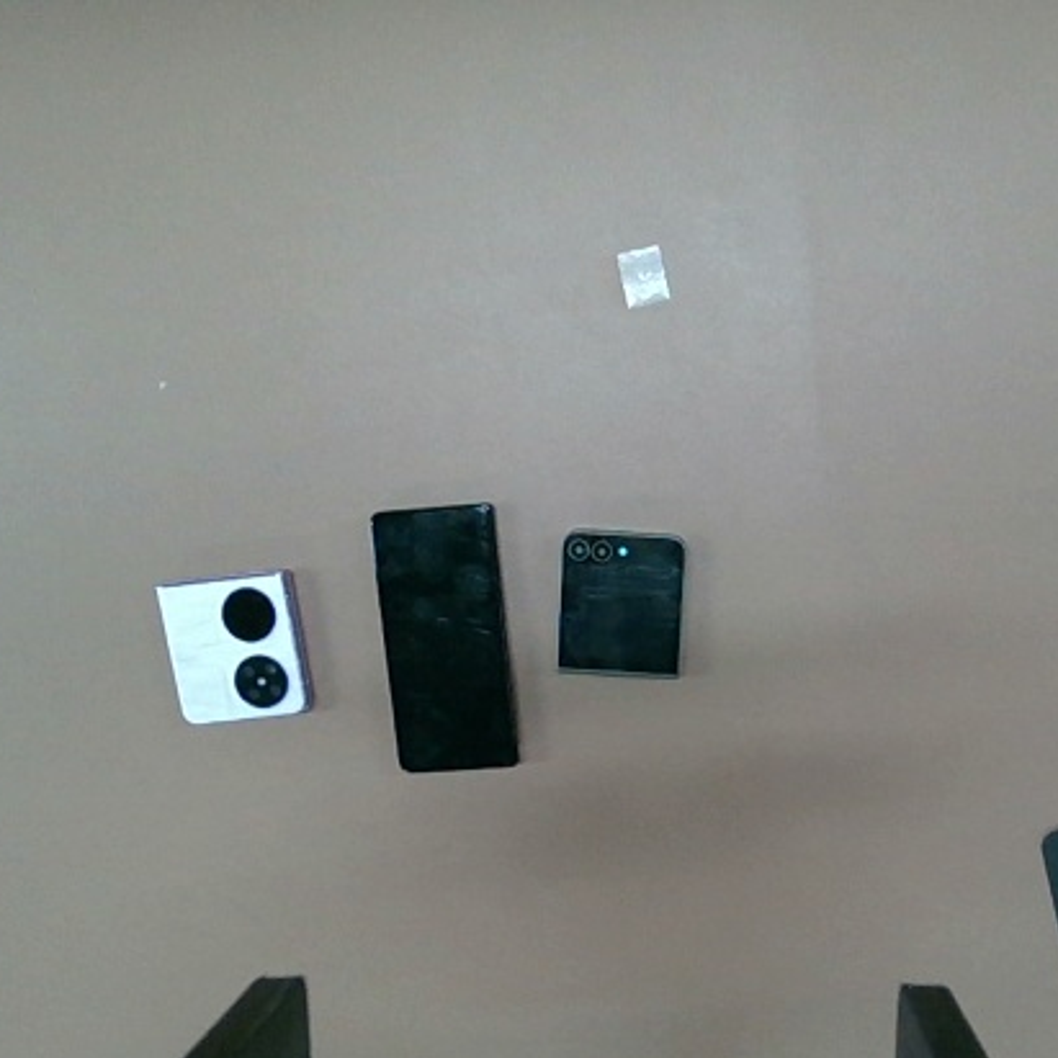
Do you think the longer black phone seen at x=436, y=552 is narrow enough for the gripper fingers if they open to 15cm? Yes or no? Yes
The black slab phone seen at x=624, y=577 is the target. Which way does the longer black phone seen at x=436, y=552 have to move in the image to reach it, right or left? right
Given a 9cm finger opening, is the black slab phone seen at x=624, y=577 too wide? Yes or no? No
